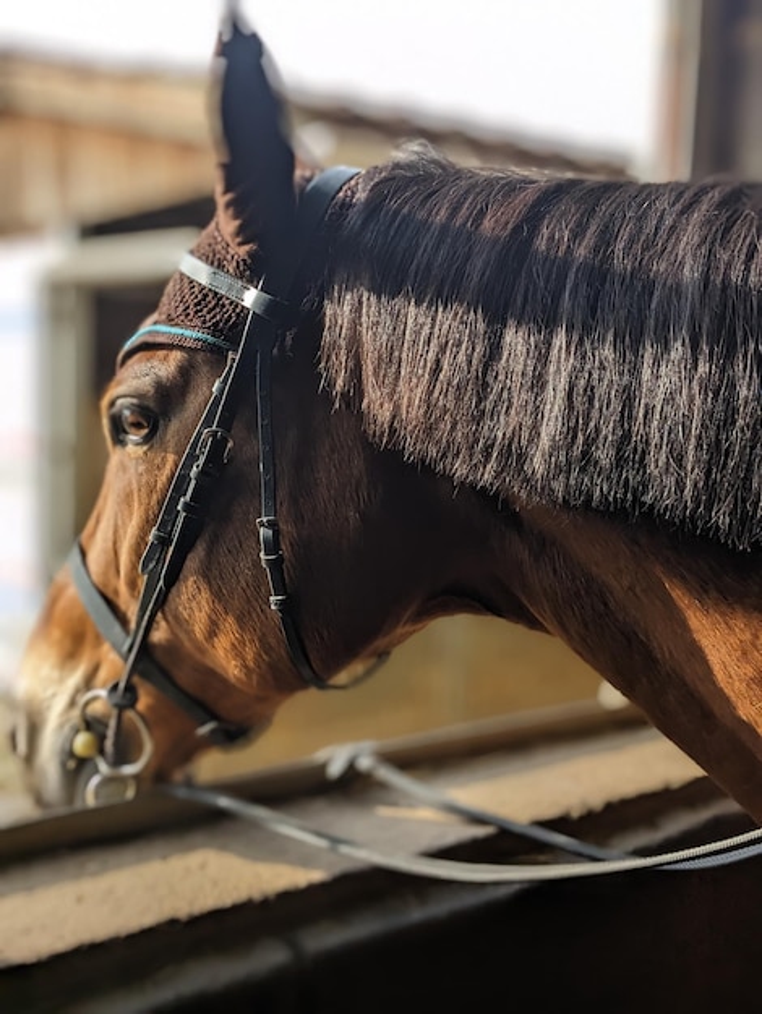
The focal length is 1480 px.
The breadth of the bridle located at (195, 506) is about 0.26 metres.
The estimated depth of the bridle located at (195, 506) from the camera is 1.25 metres.
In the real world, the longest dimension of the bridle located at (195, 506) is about 0.55 metres.
